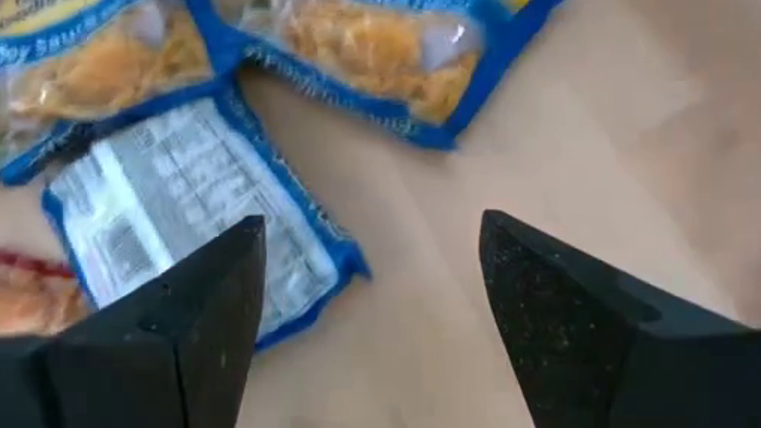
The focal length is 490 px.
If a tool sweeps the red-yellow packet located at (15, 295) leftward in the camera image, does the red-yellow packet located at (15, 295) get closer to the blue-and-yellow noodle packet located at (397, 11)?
no
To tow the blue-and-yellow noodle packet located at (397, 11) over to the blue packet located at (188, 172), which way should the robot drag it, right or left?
left
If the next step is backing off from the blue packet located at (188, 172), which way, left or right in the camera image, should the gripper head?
right
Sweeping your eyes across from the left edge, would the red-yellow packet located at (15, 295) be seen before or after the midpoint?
before
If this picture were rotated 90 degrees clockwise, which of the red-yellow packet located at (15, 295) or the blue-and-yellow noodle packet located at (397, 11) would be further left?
the red-yellow packet
